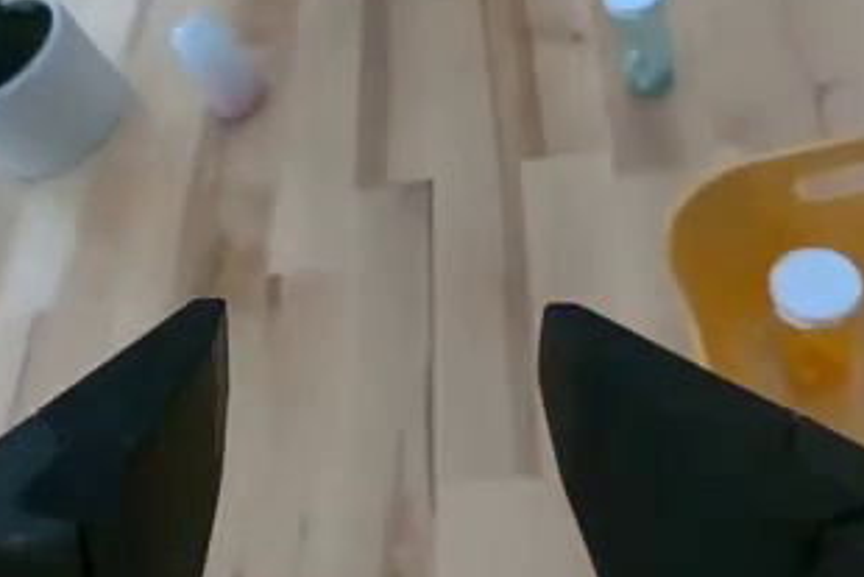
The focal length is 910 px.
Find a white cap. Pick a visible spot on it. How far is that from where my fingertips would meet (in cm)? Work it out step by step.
Where the fingertips would meet: pixel (390, 338), depth ≈ 11.0 cm
White cap: pixel (815, 280), depth ≈ 28.8 cm
Forward = object depth − fingertip depth = 28.8 − 11.0 = 17.8 cm
Right of the fingertips ≈ 15.3 cm
Down from the fingertips ≈ 1.3 cm
Distance = √(forward² + right² + down²) = √(17.8² + 15.3² + 1.3²) = 23.5 cm
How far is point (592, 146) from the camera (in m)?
0.426
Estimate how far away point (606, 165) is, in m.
0.417
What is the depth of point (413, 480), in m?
0.368
